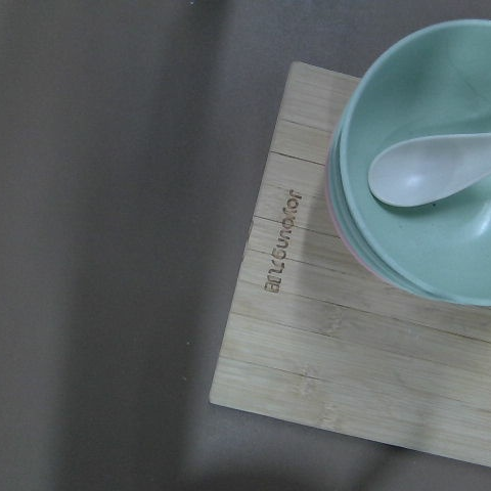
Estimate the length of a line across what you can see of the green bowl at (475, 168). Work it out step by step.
True span ≈ 13.4 cm
Edges: (475, 20), (475, 304)
Span in the image = 304 - 20 = 284 px
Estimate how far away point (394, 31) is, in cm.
33.2
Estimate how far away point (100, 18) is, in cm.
32.7
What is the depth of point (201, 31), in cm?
32.9
